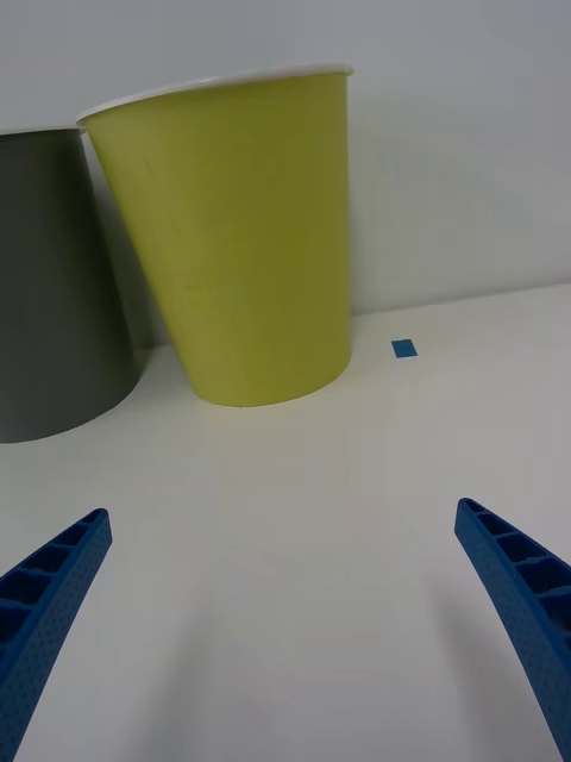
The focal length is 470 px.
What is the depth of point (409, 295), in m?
0.54
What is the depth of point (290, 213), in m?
0.33
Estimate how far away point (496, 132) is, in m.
0.46
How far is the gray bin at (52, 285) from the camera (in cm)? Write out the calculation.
Physical size ≈ 24.3 cm
Opposite edges: (68, 129), (68, 428)
Size in pixels = 428 - 129 = 299 px
Depth = focal length × physical size / size in pixels = 470 × 24.3 / 299 = 38.2 cm
